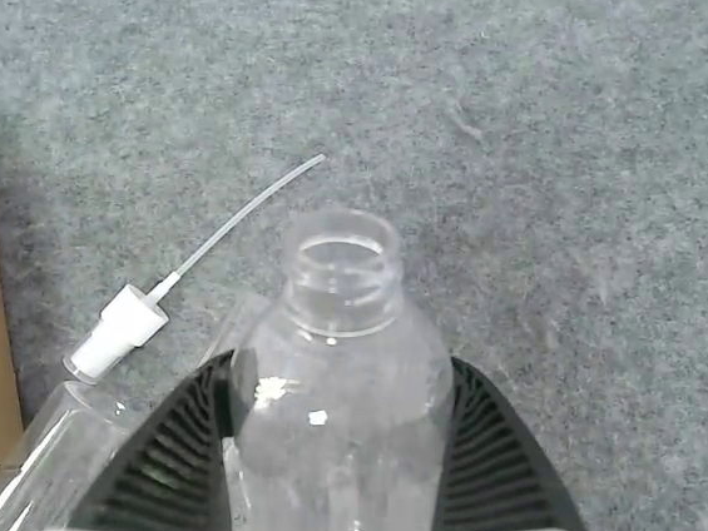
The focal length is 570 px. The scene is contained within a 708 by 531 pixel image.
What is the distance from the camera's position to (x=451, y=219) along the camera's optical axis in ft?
0.83

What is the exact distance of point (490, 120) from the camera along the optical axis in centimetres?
26.4

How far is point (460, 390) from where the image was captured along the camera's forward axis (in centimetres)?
11.7

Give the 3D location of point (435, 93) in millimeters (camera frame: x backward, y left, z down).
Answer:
(-271, -39, -82)

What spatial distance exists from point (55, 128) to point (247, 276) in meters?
0.13

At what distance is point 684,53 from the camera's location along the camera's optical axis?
26.4cm

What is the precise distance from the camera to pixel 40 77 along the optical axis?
296mm

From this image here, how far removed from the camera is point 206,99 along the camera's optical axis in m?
0.28

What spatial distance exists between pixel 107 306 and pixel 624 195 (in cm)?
22.8

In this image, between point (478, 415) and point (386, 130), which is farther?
point (386, 130)

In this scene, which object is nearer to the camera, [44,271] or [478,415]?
[478,415]

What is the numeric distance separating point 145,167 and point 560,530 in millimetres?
249

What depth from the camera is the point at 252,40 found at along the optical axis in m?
0.29

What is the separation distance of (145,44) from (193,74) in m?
0.03

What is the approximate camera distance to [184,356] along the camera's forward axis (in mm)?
248

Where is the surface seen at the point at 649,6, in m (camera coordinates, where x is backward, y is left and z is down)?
(-0.273, -0.140, -0.122)

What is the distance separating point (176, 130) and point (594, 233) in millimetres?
200

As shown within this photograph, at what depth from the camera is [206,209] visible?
0.27 m

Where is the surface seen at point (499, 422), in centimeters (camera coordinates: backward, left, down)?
(-10.6, -2.7, 3.0)

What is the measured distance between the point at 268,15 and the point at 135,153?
0.320 feet
